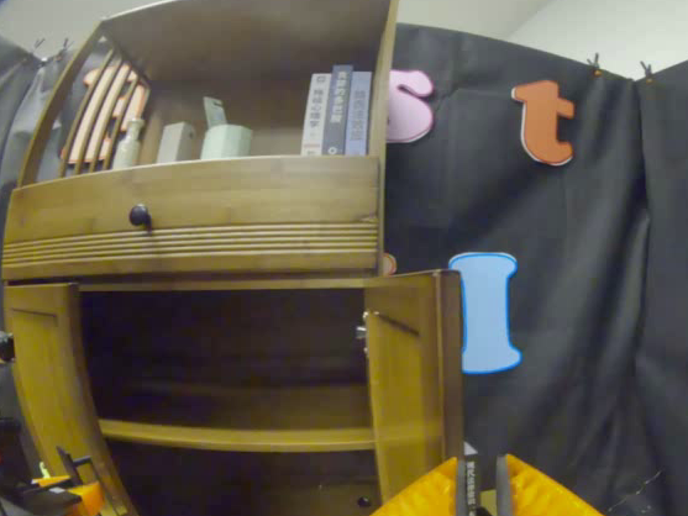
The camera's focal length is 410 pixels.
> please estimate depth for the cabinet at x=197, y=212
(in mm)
436 millimetres
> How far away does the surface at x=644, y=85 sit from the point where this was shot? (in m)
0.809 metres
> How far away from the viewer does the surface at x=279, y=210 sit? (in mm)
440 millimetres
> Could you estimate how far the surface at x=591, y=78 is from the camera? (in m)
0.909 metres
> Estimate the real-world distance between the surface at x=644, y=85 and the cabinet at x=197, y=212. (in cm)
116.7 centimetres
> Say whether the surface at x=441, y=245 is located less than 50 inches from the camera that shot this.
yes
